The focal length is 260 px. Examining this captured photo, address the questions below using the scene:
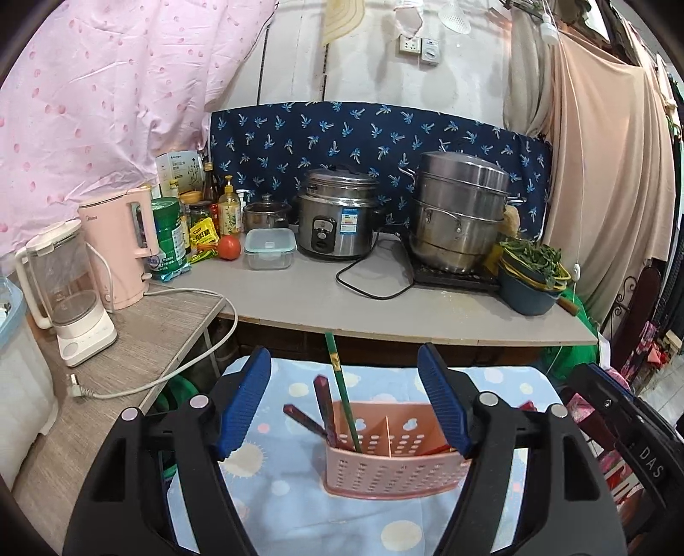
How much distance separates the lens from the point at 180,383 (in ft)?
1.772

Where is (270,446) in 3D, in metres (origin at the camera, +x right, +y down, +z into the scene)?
(-0.104, 0.242, 0.310)

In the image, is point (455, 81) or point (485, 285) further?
point (455, 81)

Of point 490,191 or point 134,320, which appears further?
point 490,191

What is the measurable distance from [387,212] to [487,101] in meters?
0.720

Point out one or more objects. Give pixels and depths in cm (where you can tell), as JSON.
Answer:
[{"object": "pink kettle", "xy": [124, 248], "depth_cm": 41.0}, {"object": "blue dotted cloth", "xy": [291, 505]}, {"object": "lidded box", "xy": [269, 248], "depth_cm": 68.7}, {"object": "grey counter", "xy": [325, 300], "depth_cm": 60.8}, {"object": "green chopstick", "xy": [342, 394]}, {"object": "pink perforated utensil caddy", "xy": [393, 471], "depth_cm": 20.1}]

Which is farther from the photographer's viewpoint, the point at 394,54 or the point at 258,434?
the point at 394,54

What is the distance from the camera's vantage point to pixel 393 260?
0.859 metres

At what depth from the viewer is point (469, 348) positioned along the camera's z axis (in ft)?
2.084

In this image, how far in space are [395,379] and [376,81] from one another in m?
1.068

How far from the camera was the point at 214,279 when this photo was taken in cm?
63.9

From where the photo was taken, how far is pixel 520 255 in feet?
1.941

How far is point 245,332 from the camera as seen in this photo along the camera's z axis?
2.217 ft

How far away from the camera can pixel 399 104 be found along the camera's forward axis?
0.894 meters

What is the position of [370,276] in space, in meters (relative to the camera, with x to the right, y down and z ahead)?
(0.078, -0.004, 0.741)

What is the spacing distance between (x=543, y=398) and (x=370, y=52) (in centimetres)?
128.8

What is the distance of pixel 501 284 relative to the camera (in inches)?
26.42

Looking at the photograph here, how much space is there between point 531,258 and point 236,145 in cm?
111.7
